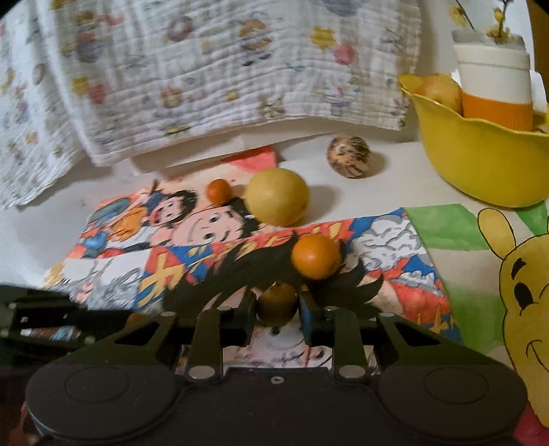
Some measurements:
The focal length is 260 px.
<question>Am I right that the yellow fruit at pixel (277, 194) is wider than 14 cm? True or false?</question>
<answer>False</answer>
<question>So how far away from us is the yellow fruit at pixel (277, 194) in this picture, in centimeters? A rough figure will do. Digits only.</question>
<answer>22</answer>
